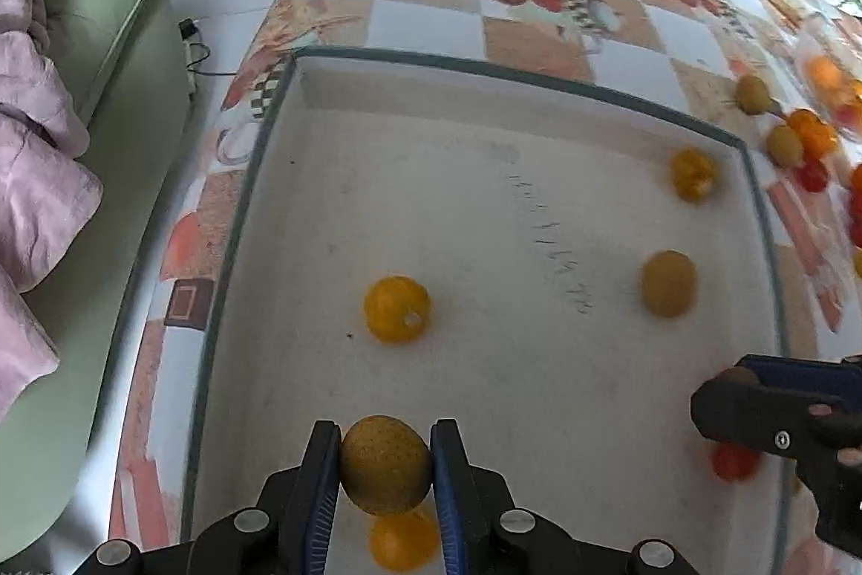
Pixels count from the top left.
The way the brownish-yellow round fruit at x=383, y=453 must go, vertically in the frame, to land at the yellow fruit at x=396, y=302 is up.
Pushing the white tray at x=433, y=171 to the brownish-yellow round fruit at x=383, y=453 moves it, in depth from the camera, closer
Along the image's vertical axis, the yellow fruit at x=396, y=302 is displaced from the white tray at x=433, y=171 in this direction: down.
